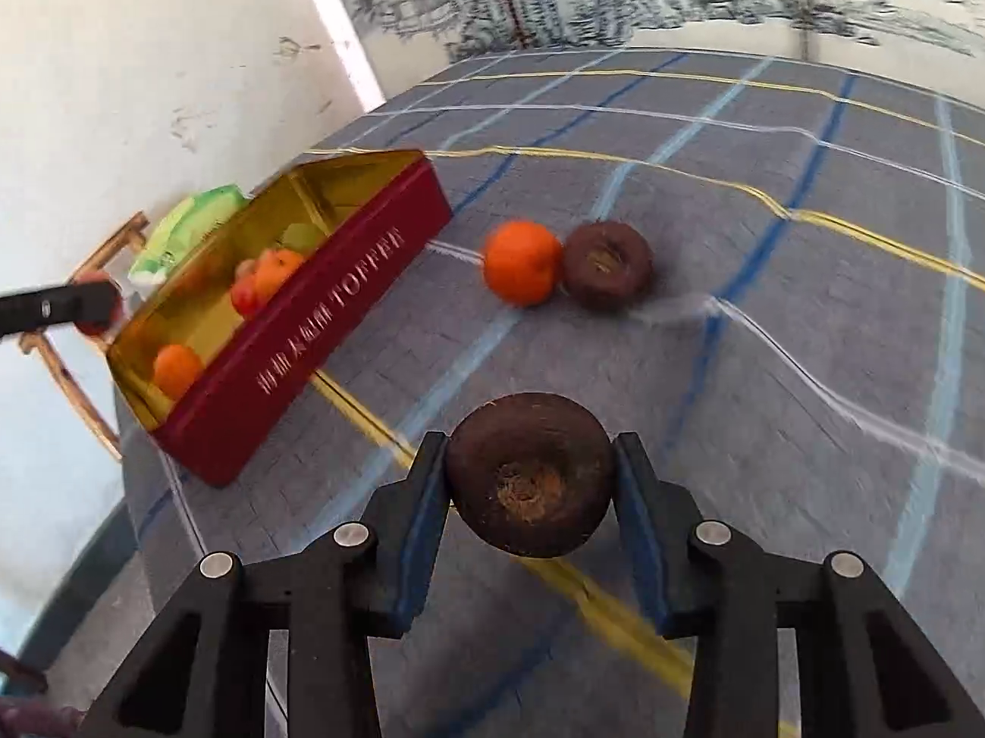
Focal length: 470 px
Operator: Teleop here, how wide is the small orange fruit @ [521, 262] so I can set the jaws, in inches? Tell me briefly.
Robot: It's about 1.4 inches across.
Operator: What's the z-distance of the small orange fruit @ [521, 262] from the camera, in inches? Tell me briefly.
Robot: Roughly 7.9 inches.
Operator: Next, the distance between the rough dimple @ [531, 484] and the small orange fruit @ [521, 262]. (Unit: inches) Tell me briefly.
Robot: approx 4.6 inches
